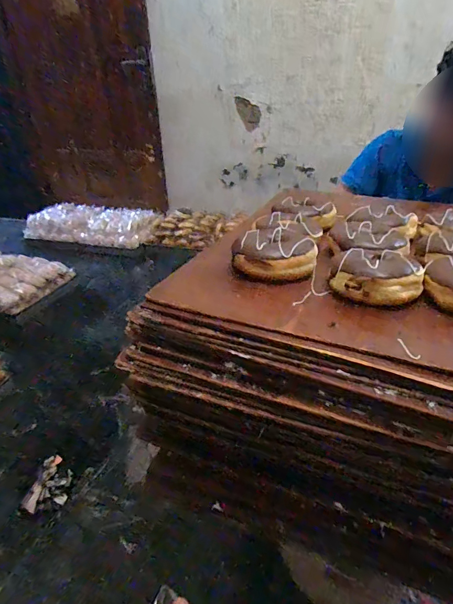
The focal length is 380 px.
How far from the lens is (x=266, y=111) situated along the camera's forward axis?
81.92 inches

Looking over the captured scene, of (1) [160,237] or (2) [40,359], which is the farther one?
(1) [160,237]

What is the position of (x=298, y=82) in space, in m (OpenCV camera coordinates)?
(0.375, -1.150, 1.967)

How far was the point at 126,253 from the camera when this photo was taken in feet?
6.96

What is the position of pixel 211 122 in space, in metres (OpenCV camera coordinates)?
(-0.088, -1.062, 2.219)

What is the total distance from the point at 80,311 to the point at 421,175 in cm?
166.6

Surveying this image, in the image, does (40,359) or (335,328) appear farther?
(40,359)

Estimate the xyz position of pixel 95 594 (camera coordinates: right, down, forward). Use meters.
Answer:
(-0.279, 0.624, 0.801)

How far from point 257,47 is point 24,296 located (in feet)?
5.60

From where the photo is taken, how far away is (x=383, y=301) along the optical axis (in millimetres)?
374

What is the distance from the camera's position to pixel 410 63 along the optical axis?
5.815 ft

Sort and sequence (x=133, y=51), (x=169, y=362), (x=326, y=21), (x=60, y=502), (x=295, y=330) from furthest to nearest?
(x=133, y=51) > (x=326, y=21) > (x=60, y=502) > (x=169, y=362) > (x=295, y=330)

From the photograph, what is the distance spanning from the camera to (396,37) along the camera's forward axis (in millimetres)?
1741

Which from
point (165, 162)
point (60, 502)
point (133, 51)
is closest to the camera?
point (60, 502)

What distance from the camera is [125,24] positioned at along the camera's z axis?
6.702ft

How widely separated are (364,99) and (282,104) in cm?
42.0

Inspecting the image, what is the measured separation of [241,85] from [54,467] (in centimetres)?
201.2

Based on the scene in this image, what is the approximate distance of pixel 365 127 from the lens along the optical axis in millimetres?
1923

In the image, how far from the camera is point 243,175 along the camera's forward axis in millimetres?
2270

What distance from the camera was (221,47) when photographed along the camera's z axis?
2.00m

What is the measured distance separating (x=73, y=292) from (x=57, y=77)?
1273 millimetres

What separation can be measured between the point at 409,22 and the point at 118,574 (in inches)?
91.33

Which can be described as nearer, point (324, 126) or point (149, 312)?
point (149, 312)
